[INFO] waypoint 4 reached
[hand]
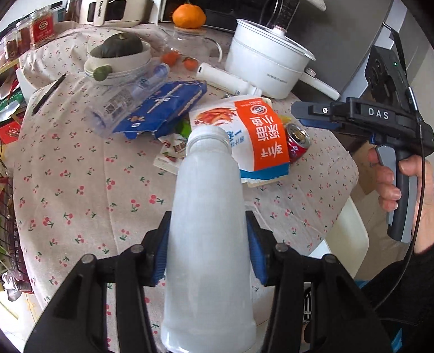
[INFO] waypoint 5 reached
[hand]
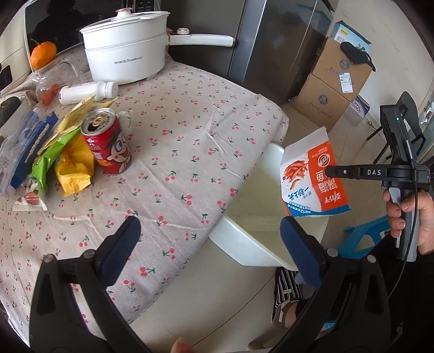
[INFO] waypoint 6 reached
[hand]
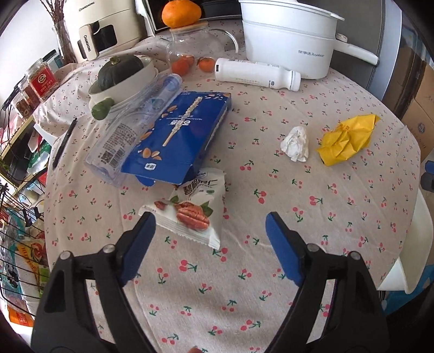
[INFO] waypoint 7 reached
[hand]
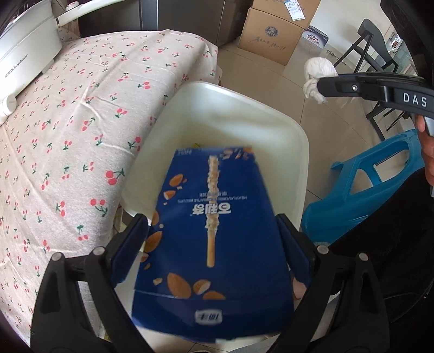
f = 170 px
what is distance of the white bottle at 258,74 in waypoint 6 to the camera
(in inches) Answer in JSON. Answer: {"value_in": 10.1}
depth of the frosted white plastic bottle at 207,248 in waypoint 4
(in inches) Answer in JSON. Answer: {"value_in": 3.1}
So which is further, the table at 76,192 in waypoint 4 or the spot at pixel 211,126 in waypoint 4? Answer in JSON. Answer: {"value": "table at 76,192 in waypoint 4"}
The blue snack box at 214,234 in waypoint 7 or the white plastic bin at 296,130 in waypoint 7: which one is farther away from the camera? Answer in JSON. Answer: {"value": "white plastic bin"}
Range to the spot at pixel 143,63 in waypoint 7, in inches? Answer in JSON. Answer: {"value_in": 7.0}
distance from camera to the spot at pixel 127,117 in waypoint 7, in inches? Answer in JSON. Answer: {"value_in": 5.6}
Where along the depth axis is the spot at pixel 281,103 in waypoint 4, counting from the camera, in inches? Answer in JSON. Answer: {"value_in": 17.7}
